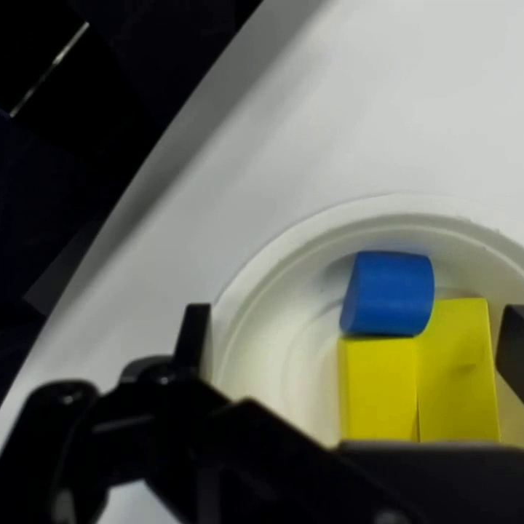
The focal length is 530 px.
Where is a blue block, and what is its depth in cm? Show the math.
Position in the image: (386, 293)
Edges: (346, 292), (434, 297)
Size in pixels = √((434 − 346)² + (297 − 292)²) = 88 px
Physical size ≈ 3.4 cm
Distance = focal length × physical size ÷ size in pixels = 530 × 3.4 ÷ 88 = 20.5 cm
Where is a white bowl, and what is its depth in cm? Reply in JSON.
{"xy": [402, 208], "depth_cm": 18.4}
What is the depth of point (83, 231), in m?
0.968
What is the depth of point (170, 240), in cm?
23.0
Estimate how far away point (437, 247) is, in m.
0.198
